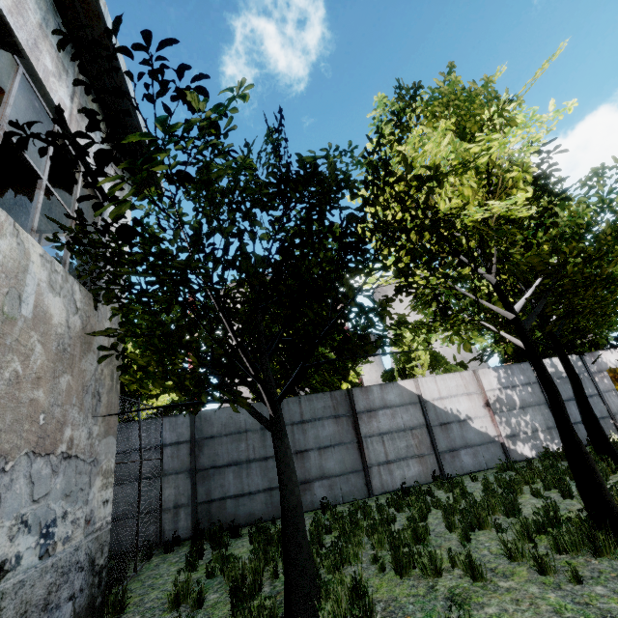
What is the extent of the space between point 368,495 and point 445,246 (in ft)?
29.4

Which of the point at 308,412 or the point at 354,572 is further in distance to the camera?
the point at 308,412

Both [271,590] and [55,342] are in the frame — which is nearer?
[55,342]

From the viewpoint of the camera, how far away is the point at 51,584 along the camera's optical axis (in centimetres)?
405

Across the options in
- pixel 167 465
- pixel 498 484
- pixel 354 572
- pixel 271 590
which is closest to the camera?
pixel 354 572

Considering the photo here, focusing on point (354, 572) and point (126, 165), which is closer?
point (126, 165)

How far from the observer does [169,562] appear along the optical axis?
25.1ft

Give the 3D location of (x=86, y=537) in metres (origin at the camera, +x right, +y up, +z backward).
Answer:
(-3.57, -3.66, -4.96)

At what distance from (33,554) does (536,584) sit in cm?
636

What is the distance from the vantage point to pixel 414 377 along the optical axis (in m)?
20.0

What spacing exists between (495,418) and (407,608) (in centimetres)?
1073

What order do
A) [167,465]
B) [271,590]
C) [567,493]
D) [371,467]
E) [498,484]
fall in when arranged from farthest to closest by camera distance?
[371,467]
[167,465]
[498,484]
[567,493]
[271,590]

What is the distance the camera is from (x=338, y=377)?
15414 millimetres

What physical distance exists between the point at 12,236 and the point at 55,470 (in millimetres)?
3221

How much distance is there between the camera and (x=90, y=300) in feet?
19.0

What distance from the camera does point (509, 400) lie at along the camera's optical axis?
13.1m

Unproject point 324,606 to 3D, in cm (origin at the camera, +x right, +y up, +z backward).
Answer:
(18, -341, -354)

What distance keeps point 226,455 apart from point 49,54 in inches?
421

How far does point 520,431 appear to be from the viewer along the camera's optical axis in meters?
12.6

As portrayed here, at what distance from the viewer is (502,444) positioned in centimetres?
1220

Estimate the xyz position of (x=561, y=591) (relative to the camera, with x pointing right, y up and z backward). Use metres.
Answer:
(3.10, -3.47, -3.80)

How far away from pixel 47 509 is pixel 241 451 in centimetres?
692

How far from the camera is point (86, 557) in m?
4.91
